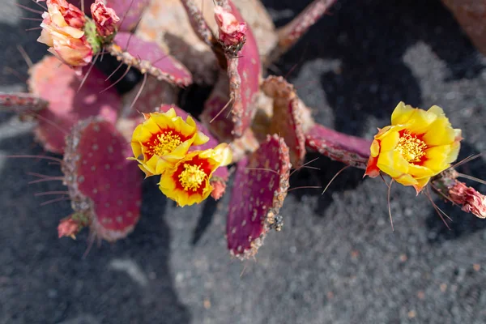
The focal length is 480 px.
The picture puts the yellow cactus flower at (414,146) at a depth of 0.371 m.
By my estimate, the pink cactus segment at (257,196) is 0.439 m from the camera.
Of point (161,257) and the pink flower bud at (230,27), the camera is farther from point (161,257).
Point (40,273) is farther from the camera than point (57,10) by 0.215 m.
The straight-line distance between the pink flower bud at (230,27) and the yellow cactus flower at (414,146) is 0.167 m.
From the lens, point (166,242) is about 0.595 m away.
